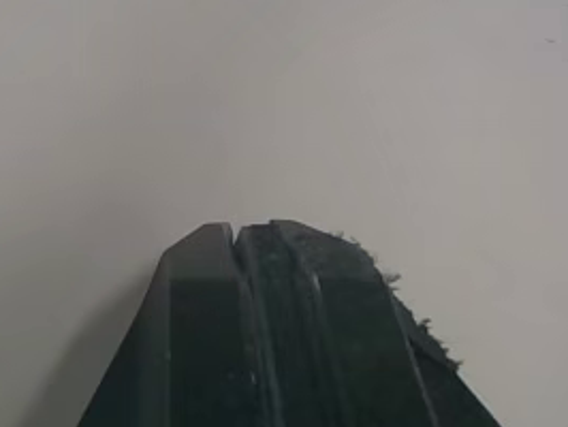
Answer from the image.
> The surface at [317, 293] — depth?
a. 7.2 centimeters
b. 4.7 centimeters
a
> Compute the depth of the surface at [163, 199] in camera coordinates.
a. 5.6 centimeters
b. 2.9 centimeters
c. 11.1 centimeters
c
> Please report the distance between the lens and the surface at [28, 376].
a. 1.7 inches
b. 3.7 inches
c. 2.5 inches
b
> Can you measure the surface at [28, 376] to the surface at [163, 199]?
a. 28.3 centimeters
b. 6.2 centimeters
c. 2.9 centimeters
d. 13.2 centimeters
c
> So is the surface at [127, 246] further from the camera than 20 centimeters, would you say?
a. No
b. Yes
a
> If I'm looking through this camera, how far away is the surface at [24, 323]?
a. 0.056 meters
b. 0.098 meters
b
